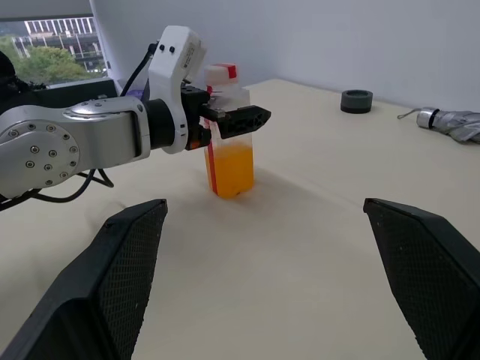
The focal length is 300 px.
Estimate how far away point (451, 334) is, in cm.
6.2
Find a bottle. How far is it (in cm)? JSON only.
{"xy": [229, 157], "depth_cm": 37.2}
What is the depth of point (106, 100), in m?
0.277
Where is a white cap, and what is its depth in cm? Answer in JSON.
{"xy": [219, 74], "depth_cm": 33.0}
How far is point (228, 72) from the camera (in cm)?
33.3
